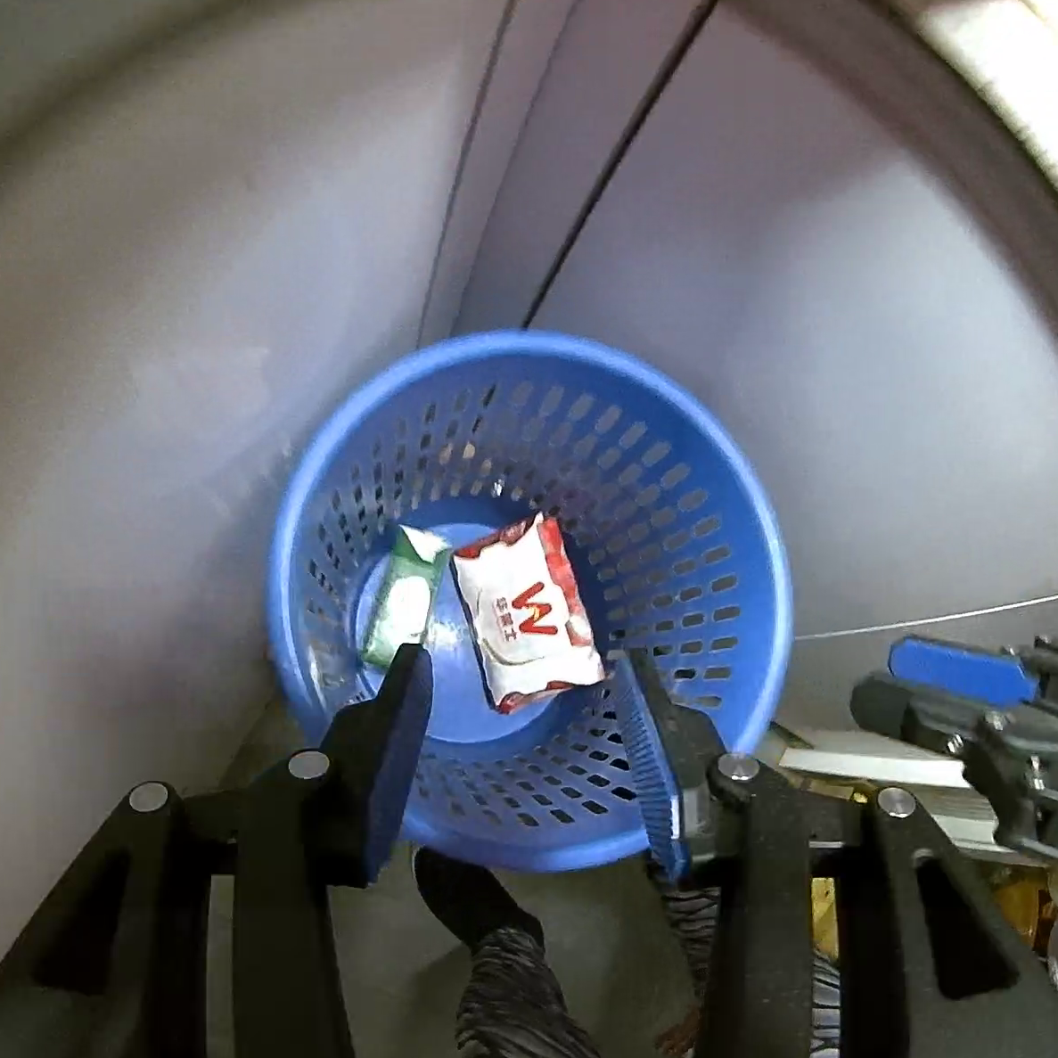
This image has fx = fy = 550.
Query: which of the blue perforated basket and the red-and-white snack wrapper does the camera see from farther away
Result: The red-and-white snack wrapper.
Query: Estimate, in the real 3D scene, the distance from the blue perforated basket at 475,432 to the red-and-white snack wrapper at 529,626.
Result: 6.5 in.
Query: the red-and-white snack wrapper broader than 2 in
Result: Yes.
